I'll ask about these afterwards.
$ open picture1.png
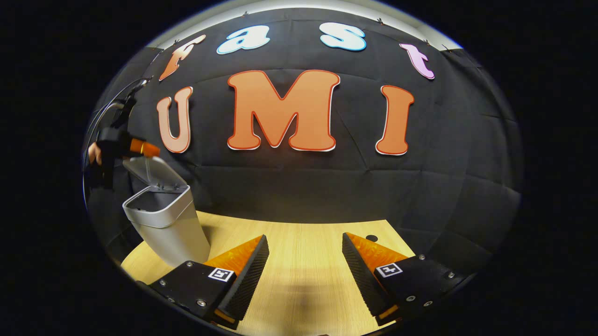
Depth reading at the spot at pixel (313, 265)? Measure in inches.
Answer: 17.6
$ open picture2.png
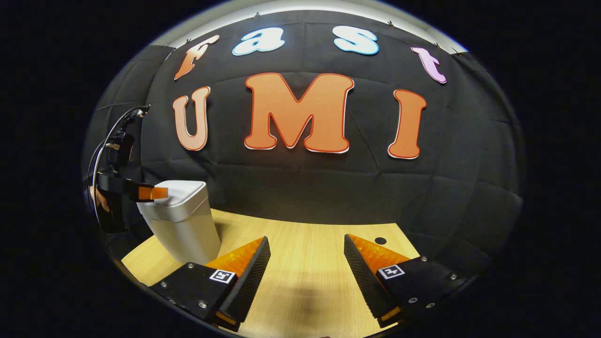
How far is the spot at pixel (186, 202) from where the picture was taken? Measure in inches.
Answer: 12.3
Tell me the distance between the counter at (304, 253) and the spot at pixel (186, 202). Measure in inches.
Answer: 19.2
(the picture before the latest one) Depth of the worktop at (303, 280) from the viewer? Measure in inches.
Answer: 14.8
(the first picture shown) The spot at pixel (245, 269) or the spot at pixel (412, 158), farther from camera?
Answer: spot at pixel (412, 158)
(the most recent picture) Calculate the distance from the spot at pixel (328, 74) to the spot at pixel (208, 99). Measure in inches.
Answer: 19.8
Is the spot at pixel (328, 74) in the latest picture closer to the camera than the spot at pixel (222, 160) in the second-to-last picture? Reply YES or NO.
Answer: YES
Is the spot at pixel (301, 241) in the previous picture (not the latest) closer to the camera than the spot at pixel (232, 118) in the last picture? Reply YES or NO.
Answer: NO
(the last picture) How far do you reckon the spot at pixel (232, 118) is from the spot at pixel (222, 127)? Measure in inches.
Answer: 2.6
